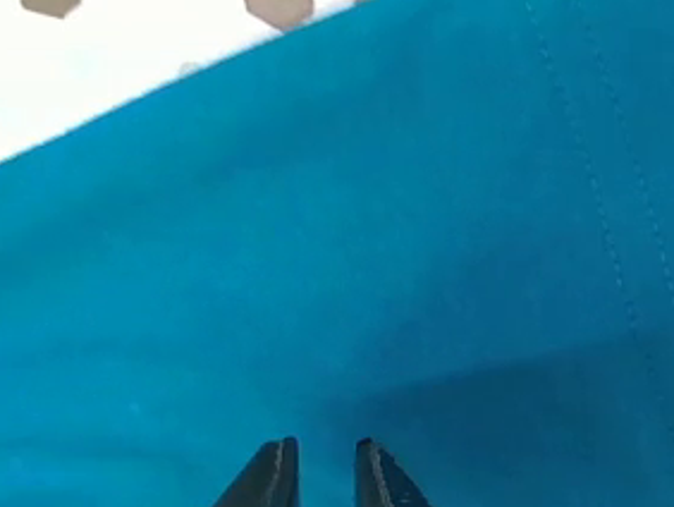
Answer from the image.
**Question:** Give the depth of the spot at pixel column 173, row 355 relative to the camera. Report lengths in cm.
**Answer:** It's roughly 16.9 cm from the lens.

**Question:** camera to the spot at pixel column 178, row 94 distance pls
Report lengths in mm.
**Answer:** Maybe 163 mm.

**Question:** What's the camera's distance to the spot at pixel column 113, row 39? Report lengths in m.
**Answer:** I'd estimate 0.170 m.

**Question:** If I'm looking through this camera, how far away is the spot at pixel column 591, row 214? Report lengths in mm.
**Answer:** Around 147 mm.

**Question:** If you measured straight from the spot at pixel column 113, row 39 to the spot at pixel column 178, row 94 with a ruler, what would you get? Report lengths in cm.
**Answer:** They're about 1.8 cm apart.

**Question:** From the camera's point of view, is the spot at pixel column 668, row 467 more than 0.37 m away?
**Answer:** no

